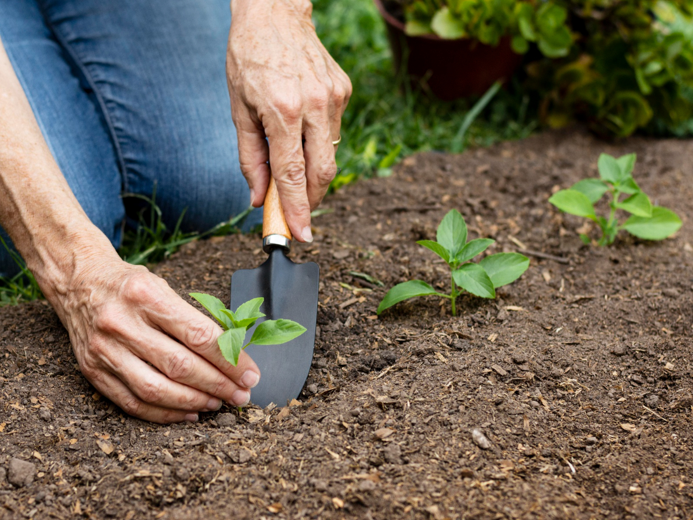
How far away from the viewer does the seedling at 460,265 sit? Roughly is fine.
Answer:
0.83 metres.
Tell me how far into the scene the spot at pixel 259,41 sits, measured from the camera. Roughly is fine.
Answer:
0.81 metres.
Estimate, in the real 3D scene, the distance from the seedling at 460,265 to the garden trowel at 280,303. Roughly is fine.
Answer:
0.16 metres.
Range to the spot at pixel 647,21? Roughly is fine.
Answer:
1.18 metres.
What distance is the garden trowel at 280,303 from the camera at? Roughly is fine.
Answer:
0.80 metres.
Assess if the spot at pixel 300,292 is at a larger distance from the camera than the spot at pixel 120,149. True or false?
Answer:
False.
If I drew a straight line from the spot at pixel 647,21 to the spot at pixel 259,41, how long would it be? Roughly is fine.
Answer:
0.59 metres.
